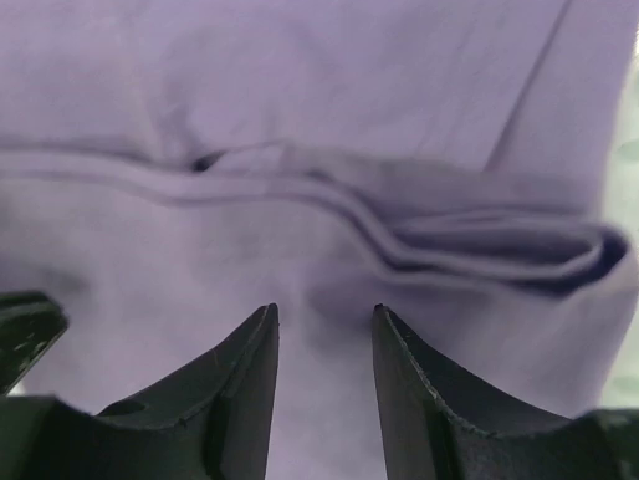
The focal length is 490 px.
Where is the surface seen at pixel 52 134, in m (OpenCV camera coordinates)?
(-0.096, -0.038, 0.177)

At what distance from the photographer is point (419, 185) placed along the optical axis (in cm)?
14.7

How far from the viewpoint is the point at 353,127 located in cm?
14.4

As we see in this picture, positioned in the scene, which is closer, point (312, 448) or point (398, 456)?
point (398, 456)

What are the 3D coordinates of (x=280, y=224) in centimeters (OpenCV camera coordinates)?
(-1.3, -0.5, 15.8)

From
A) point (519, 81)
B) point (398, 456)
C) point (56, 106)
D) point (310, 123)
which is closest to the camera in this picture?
point (398, 456)

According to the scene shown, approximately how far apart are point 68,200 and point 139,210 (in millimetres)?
30

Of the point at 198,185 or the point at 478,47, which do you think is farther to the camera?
the point at 198,185

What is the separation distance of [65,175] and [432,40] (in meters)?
0.130

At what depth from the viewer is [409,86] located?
0.137 meters

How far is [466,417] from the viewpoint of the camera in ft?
0.221

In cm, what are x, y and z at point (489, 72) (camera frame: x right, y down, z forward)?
(4.4, -4.4, 12.8)

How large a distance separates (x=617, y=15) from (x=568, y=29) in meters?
0.011

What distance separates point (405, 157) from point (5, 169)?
14.3 centimetres

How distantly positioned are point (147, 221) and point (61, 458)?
5.56 inches

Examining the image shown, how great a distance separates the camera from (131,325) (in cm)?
18.9

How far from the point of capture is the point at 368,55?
0.140 metres

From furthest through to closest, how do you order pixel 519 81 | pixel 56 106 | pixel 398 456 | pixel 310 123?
1. pixel 56 106
2. pixel 310 123
3. pixel 519 81
4. pixel 398 456

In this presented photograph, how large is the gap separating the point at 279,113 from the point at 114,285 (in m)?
0.092

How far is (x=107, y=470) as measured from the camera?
0.137ft

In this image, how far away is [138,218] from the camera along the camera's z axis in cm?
16.9

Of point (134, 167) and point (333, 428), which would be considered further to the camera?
point (333, 428)

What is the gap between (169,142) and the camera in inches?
6.41
